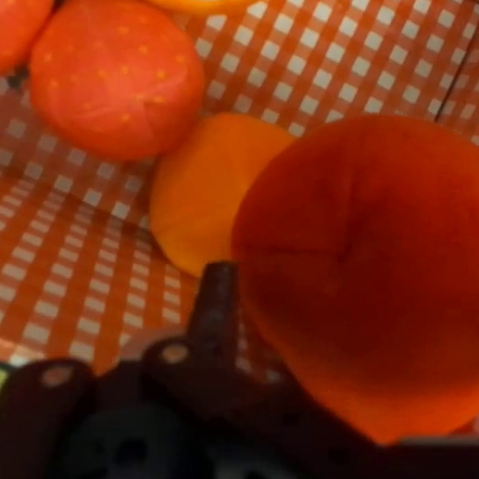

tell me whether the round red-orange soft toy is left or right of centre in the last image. left
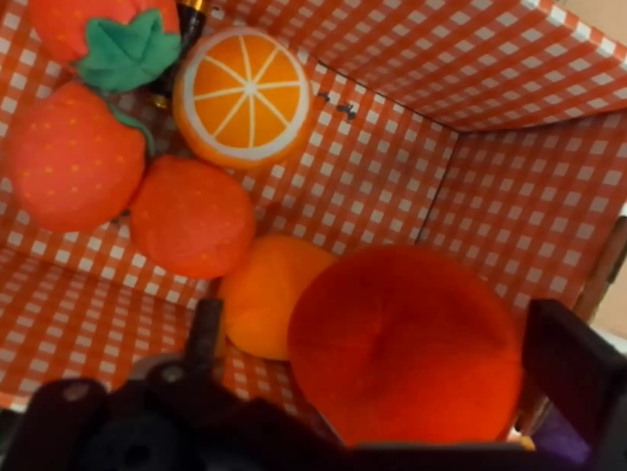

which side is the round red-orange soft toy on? left
